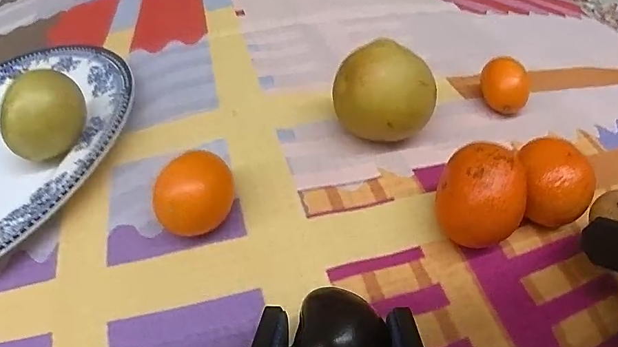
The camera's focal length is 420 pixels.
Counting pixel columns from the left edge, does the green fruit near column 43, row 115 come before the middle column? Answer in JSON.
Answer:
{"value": "yes"}
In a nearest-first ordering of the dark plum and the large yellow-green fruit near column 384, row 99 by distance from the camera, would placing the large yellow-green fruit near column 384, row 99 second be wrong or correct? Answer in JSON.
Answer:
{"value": "correct"}
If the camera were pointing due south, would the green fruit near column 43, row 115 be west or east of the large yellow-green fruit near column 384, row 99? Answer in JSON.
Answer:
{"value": "east"}
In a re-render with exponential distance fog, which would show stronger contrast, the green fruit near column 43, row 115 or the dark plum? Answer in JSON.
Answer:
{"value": "the dark plum"}
